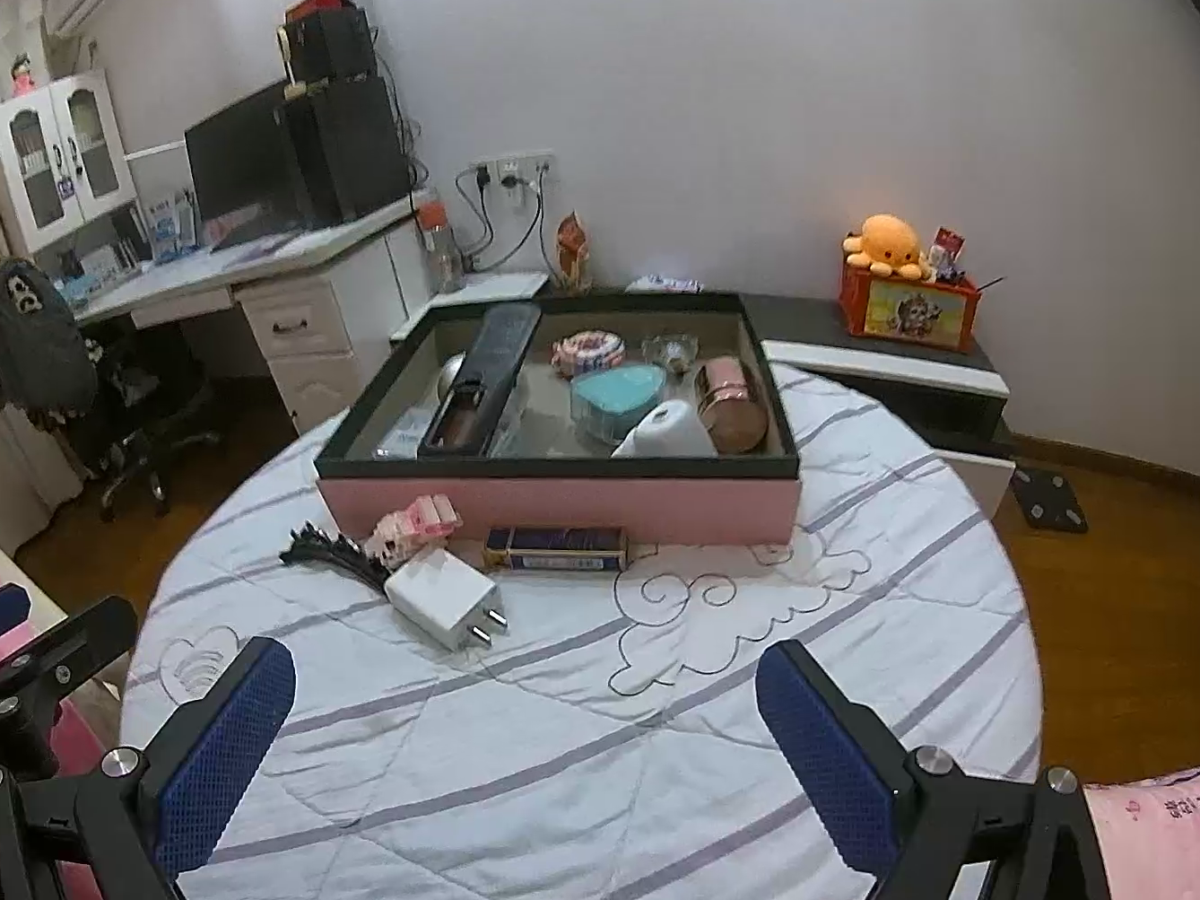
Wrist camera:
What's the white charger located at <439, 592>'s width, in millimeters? Approximately 41 millimeters.
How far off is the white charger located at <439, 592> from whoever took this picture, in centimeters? Approximately 28.2 centimeters.
